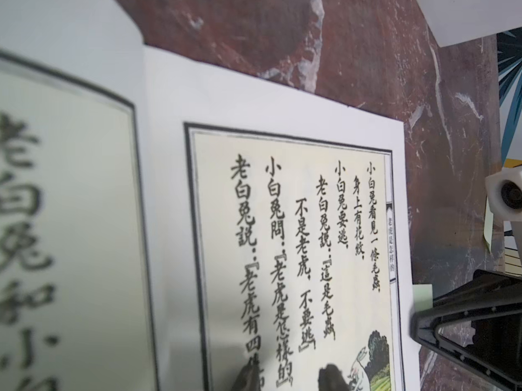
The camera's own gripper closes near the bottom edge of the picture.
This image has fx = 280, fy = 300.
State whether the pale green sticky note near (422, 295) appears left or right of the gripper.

Right

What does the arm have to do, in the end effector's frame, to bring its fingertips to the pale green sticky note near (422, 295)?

Right by 0.094 metres; down by 0.046 metres; forward by 0.089 metres

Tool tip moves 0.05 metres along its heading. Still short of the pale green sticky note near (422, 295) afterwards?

Yes

